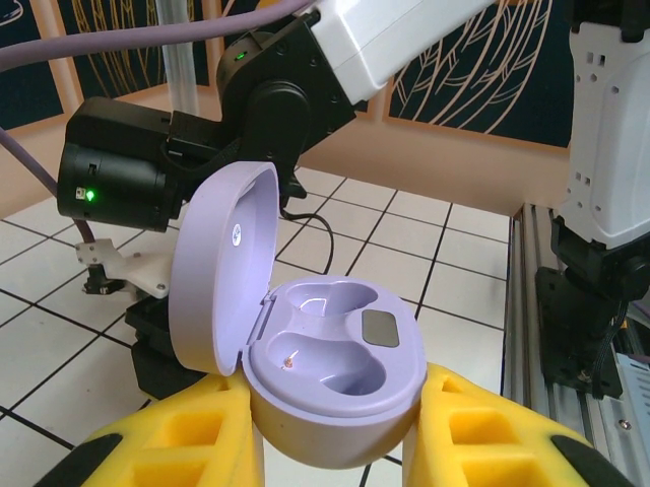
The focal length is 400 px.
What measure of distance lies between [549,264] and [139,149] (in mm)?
565

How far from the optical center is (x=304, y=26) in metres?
0.19

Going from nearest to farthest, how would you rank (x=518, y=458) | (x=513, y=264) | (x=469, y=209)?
(x=518, y=458) < (x=513, y=264) < (x=469, y=209)

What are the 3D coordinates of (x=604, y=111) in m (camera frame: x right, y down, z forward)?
(0.212, -0.101, 0.299)

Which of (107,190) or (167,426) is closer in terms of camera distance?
(167,426)

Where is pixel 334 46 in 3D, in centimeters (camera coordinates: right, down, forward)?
(0.6, -10.2, 20.4)

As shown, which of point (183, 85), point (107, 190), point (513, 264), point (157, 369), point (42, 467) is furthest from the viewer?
point (183, 85)

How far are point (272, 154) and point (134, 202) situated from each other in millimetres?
83

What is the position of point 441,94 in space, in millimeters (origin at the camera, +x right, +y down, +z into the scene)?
(206, -263, 696)

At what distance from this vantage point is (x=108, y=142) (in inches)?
8.47

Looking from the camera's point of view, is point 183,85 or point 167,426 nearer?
point 167,426

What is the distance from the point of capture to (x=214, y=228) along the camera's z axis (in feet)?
0.22

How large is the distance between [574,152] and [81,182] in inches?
14.76

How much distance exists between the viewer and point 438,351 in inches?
16.91

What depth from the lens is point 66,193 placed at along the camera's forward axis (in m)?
0.21

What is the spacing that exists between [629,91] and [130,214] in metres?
0.34

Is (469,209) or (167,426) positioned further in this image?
(469,209)

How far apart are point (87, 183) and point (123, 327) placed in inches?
10.36

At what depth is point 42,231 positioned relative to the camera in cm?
56.4

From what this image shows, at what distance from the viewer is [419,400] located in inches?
3.00

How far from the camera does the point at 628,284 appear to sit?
384mm

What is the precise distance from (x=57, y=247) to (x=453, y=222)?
1.921 feet

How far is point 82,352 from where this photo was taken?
1.311 ft
